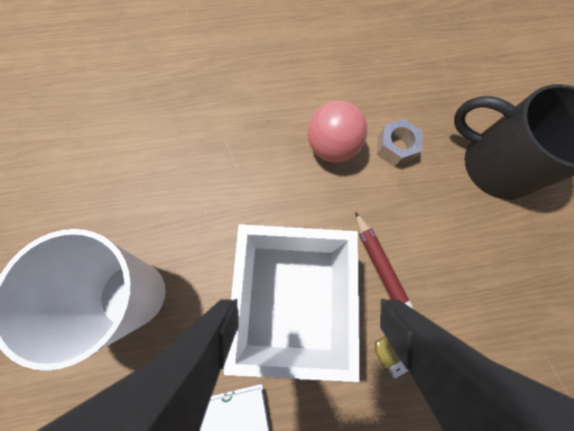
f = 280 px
Comparing the marker at (381, 262) and the spot at pixel (54, 277), the more distant object is the marker at (381, 262).
Ranking the nut at (403, 135) and the ball at (336, 131) by depth, the farther comes out as the nut.
In this image, the depth of the cup at (73, 299) is roughly 22 centimeters.
In camera coordinates, the plug at (389, 357) has a depth of 24 centimeters.
Depth-wise, of the spot at pixel (82, 21) and the bin at (296, 304), the nearer is the bin at (296, 304).
